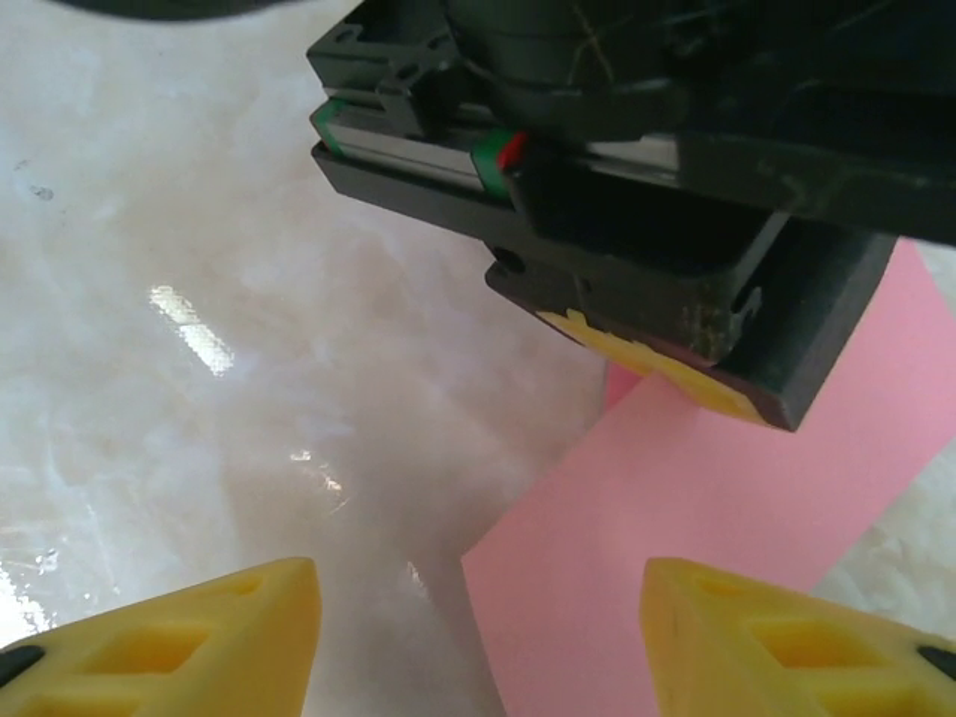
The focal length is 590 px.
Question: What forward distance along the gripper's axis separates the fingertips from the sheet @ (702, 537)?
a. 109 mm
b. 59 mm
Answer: b

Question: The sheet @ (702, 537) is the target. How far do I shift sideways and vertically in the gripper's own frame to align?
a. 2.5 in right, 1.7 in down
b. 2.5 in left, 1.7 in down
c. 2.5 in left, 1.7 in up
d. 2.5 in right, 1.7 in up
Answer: a

